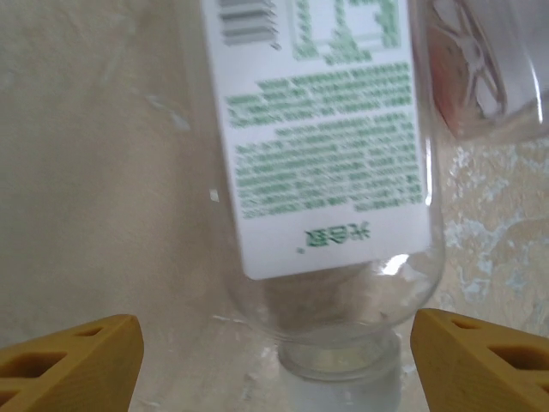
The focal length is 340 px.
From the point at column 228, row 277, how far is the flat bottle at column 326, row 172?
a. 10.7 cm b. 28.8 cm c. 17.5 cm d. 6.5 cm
d. 6.5 cm
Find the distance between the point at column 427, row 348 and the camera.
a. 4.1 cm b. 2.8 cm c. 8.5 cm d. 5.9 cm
c. 8.5 cm
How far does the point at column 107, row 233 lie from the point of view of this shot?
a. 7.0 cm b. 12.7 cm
b. 12.7 cm
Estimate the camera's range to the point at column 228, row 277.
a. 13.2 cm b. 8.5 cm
a. 13.2 cm
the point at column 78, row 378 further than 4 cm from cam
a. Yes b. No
a. Yes
